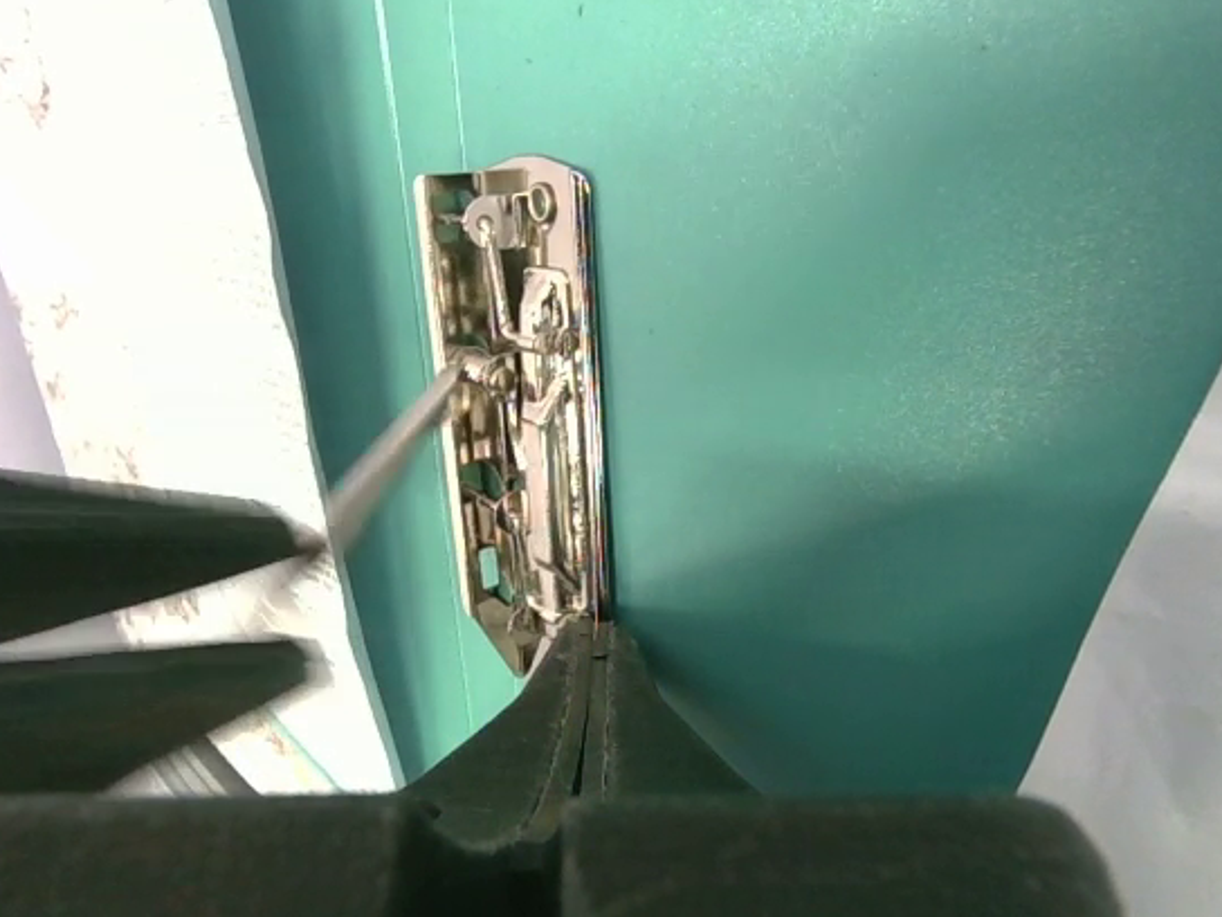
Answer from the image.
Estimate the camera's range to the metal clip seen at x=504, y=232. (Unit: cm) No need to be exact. 13 cm
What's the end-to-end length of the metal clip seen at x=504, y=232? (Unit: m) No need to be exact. 0.08 m
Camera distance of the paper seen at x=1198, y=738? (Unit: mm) 82 mm
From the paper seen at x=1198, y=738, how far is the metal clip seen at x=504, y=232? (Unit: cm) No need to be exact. 11 cm
